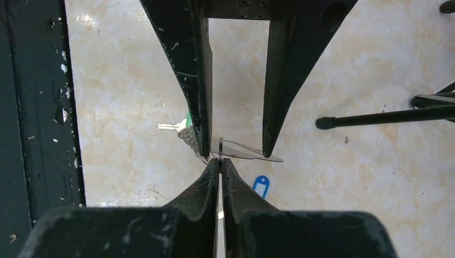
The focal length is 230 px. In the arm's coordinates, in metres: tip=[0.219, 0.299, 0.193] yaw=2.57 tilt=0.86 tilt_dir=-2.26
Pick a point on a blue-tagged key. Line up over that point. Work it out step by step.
Blue-tagged key: at (261, 182)
Spot straight below the gripper: (206, 143)
Offset right in the picture ≈ 0.081 m
Offset up in the picture ≈ -0.057 m
Picture right, in the arm's axes = (cos(yaw), sin(yaw)) = (cos(2.57), sin(2.57)) = (-0.841, 0.541)
Picture up, in the arm's axes = (-sin(yaw), cos(yaw)) = (-0.541, -0.841)
Move = offset right × picture right + offset up × picture up = 0.081 × (-0.841, 0.541) + (-0.057) × (-0.541, -0.841) = (-0.037, 0.092) m
Goal = tip + move = (0.219, 0.299) + (-0.037, 0.092) = (0.182, 0.391) m
Length of the move = √((-0.037)² + 0.092²) = 0.099 m
Lined up before the move (within 0.02 m)? 0.099 ≥ 0.02, so no
